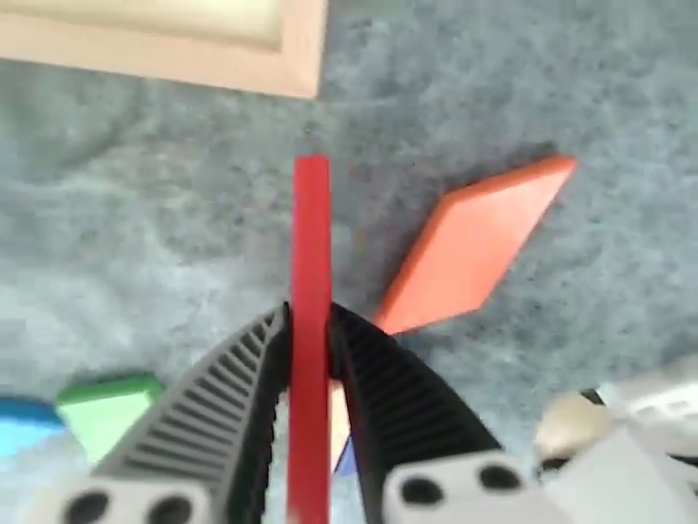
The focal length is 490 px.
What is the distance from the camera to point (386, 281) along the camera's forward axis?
5.80 inches

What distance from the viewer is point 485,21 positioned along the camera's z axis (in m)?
0.117

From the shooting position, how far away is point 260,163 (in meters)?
0.130

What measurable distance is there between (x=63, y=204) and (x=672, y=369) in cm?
18.7

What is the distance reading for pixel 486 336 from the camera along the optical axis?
0.157 metres

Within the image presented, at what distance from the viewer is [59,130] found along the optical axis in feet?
0.412

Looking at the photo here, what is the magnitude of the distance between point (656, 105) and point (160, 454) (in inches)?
5.44

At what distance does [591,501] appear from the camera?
157 millimetres

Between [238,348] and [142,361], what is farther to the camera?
[142,361]

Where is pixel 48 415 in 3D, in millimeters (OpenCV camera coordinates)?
(-98, 54, 168)

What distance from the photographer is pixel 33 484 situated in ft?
0.644

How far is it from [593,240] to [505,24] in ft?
0.211

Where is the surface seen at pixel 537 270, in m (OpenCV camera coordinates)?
(0.058, 0.004, 0.145)

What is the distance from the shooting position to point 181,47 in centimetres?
11.3

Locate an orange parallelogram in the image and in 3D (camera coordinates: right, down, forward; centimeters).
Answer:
(469, 246), at (3.6, -0.3, 13.4)

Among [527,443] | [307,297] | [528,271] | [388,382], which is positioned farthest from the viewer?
[527,443]

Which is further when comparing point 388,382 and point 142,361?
point 142,361

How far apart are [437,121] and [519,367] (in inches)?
3.41
